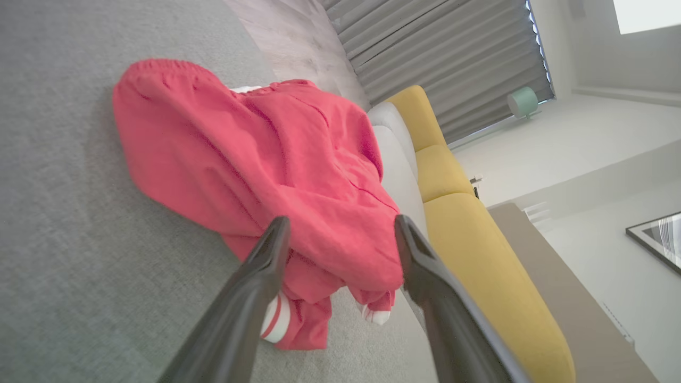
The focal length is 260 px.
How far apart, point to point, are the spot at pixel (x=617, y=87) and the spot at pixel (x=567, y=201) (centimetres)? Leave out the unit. 174.3
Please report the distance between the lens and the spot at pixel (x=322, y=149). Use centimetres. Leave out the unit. 14.7
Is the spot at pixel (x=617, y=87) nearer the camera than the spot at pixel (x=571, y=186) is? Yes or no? no
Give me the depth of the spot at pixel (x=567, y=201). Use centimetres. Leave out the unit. 171.9
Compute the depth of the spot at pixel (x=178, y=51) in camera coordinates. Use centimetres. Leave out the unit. 22.1
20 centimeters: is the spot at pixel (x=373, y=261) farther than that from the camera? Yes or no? no
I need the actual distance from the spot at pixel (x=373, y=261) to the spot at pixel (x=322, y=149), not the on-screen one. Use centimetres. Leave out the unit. 7.0
